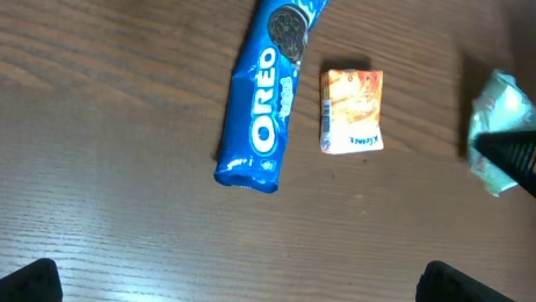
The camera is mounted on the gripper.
Along the tool's pointing axis, how far past the tip is the orange packet at (352, 87) in mm? Roughly is fine. -> 251 mm
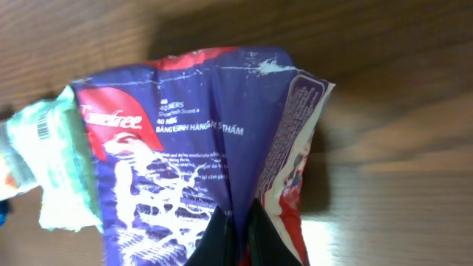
Along the tool's pointing axis, how far past the tip is the mint-green packet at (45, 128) in mm? Roughly is fine. -> 101 mm
